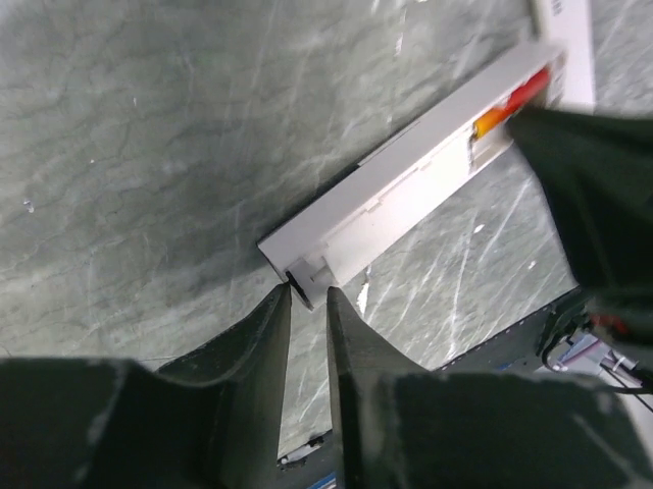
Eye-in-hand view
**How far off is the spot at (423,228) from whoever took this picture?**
8.3 inches

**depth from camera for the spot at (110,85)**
4.1 inches

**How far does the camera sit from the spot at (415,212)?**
6.2 inches

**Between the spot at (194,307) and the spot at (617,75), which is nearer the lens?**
the spot at (194,307)

